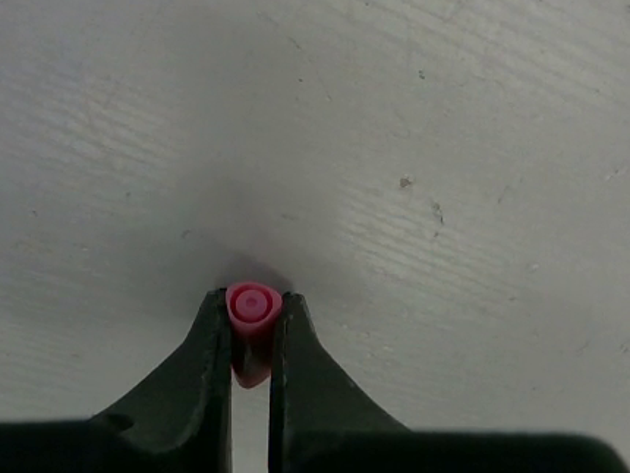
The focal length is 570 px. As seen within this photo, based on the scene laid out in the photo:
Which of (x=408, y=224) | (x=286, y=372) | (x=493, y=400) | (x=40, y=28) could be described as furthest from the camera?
(x=493, y=400)

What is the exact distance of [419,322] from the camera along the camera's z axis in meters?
0.158

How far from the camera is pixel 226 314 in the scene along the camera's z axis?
4.94 inches

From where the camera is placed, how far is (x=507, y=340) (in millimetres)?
163

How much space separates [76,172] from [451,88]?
9.0cm

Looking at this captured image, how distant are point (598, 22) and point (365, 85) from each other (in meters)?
0.055

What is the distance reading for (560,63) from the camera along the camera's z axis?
0.432ft

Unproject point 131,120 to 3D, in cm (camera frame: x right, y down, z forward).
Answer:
(-4.2, -2.7, 12.9)

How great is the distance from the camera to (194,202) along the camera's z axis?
0.138 metres

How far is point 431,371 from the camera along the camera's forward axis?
0.541 ft

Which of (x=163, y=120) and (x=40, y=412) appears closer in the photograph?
(x=163, y=120)

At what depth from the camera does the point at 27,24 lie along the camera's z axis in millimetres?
118

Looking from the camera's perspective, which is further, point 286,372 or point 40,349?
point 40,349

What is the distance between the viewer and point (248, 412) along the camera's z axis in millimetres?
84

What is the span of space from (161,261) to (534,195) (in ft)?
0.313

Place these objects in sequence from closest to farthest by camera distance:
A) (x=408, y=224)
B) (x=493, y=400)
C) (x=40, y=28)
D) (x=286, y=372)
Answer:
(x=286, y=372)
(x=40, y=28)
(x=408, y=224)
(x=493, y=400)

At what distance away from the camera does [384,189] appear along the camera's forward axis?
14.1 cm

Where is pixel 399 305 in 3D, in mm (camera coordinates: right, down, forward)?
(23, 18, 155)

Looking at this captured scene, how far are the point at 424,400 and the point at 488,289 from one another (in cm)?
3.9

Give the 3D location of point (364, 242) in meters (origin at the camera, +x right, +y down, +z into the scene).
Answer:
(0.012, 0.001, 0.146)

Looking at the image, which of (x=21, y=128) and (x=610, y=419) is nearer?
(x=21, y=128)

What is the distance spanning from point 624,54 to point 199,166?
103 millimetres

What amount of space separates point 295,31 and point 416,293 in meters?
0.074
